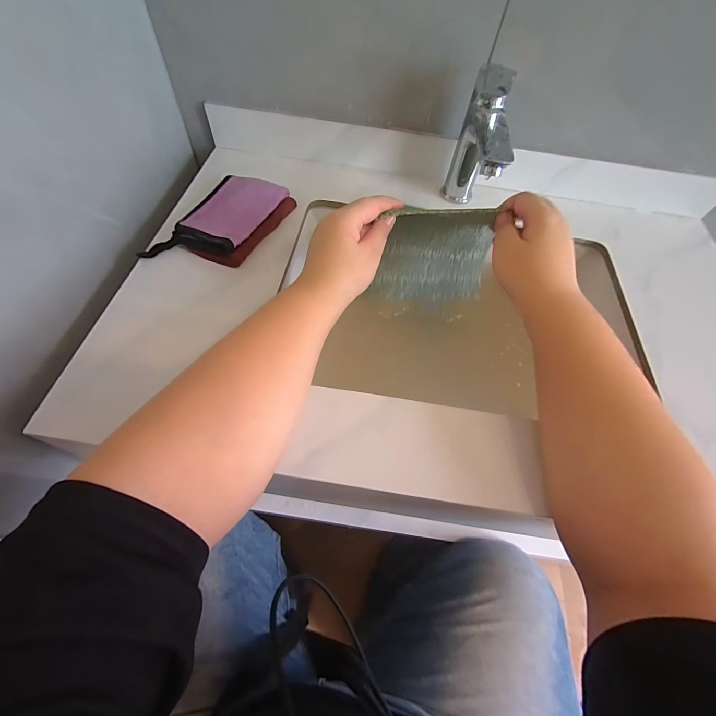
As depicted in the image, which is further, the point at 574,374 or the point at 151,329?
the point at 151,329

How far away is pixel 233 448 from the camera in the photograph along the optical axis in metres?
0.245

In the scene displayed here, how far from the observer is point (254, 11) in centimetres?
43.0

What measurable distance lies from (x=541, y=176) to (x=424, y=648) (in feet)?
2.393

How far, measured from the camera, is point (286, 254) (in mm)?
441

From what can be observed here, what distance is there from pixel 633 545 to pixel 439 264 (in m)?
0.382

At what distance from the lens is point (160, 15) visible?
42.8 cm

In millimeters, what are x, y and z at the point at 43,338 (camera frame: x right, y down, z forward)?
(-338, -21, 358)

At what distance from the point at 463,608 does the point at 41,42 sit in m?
0.824

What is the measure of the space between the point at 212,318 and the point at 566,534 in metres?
0.407

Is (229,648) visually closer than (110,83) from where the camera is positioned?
No

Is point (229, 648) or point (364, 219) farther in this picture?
point (229, 648)

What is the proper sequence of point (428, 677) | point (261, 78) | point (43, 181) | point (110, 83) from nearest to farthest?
point (43, 181) → point (110, 83) → point (428, 677) → point (261, 78)

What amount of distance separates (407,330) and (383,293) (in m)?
0.065

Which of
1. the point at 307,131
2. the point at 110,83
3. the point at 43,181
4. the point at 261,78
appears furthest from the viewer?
the point at 307,131

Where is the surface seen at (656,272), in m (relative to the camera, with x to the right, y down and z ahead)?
(0.417, -0.119, 0.467)

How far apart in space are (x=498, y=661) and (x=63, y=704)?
1.620ft

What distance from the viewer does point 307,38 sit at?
17.47 inches

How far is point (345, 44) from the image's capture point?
17.25 inches

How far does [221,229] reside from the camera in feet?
1.348

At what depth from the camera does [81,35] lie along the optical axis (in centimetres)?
33.9

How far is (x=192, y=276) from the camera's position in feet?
1.347

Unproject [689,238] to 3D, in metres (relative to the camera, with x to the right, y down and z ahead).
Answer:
(0.500, -0.181, 0.504)
